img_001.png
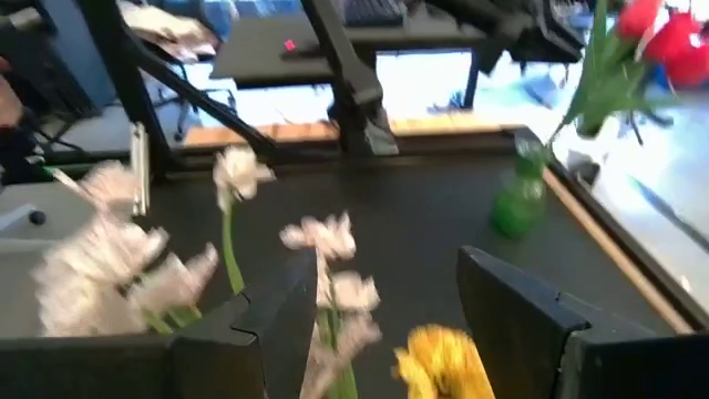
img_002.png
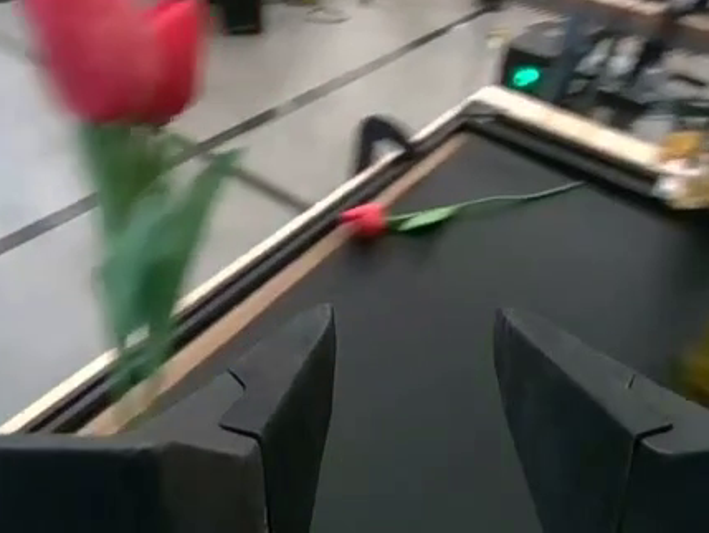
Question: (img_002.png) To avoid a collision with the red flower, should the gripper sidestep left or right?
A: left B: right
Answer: B: right

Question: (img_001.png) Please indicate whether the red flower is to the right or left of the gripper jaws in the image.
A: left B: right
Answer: B: right

